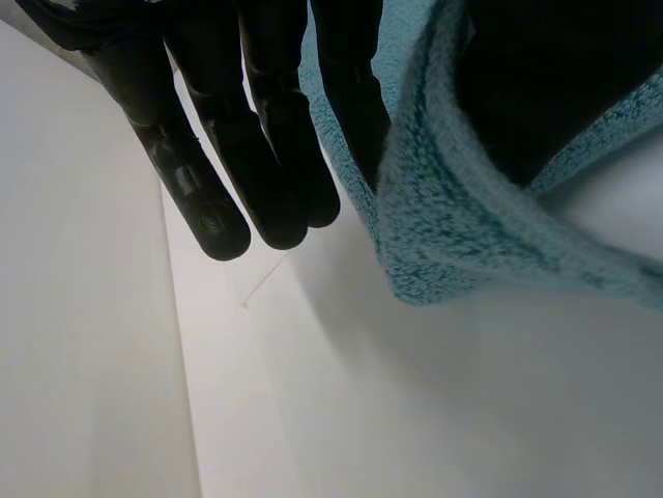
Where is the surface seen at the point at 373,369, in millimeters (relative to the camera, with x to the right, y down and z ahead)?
(18, 51, 177)

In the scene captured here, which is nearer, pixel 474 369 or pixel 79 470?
pixel 474 369

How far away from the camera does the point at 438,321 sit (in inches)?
6.39

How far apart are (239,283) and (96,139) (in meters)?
0.330

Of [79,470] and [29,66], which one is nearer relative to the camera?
[79,470]

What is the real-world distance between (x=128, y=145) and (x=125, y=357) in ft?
1.100

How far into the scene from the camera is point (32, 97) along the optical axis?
0.450m

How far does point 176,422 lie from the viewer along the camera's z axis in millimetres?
272

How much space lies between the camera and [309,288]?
225mm

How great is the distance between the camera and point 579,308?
0.129m

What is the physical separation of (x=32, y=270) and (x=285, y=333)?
7.79 inches

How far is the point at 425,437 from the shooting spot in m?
0.151

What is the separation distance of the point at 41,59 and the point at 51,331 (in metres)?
0.456

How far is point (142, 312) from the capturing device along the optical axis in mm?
322

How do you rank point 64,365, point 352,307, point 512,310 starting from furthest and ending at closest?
point 64,365
point 352,307
point 512,310

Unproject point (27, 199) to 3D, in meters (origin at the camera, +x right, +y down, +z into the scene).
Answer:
(-0.249, -0.043, 0.329)

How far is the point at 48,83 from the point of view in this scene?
49.7cm

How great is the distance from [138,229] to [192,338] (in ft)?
0.499

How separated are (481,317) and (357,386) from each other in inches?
2.49

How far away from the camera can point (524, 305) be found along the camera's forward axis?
0.141 m

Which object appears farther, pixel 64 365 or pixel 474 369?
pixel 64 365

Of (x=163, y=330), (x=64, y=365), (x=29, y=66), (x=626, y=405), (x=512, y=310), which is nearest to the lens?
(x=626, y=405)

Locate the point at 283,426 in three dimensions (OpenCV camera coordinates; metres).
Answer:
(-0.025, 0.089, 0.207)
